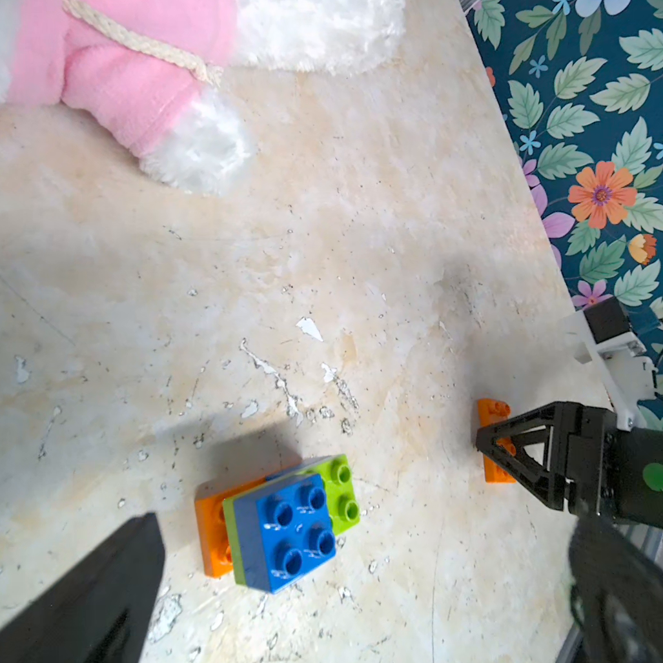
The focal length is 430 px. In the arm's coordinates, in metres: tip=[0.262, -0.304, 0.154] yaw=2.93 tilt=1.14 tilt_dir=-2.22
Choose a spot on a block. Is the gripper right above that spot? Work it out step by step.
Block: pixel (280, 527)
Spot straight below the gripper: (150, 543)
Error right in the picture ≈ 0.025 m
Error up in the picture ≈ 0.004 m
Picture right, in the arm's axes = (cos(yaw), sin(yaw)) = (cos(2.93), sin(2.93)) = (-0.978, 0.210)
Picture up, in the arm's axes = (-sin(yaw), cos(yaw)) = (-0.210, -0.978)
Move = error right * picture right + error up * picture up = 0.025 * (-0.978, 0.210) + 0.004 * (-0.210, -0.978) = (-0.025, 0.001) m
Target = tip + move = (0.262, -0.304) + (-0.025, 0.001) = (0.237, -0.303) m
Distance to move = sqrt((-0.025)^2 + 0.001^2) = 0.025 m
Lined up (within 0.02 m)? 0.025 >= 0.02, so no
